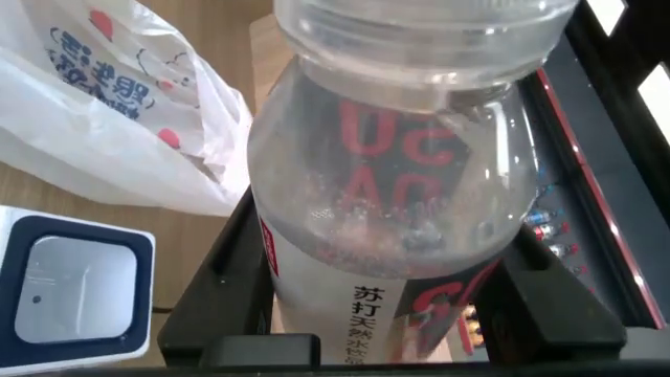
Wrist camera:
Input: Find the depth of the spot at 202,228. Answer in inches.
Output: approximately 16.7 inches
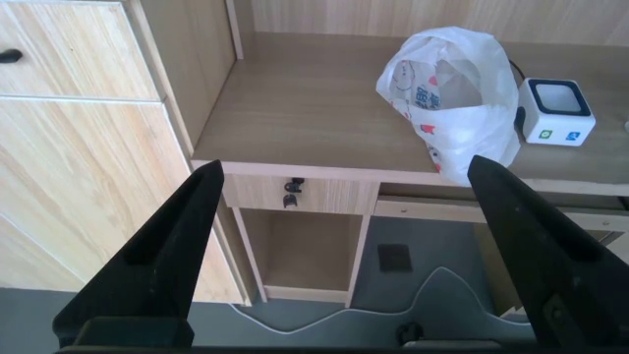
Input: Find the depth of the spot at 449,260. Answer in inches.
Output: approximately 44.5 inches
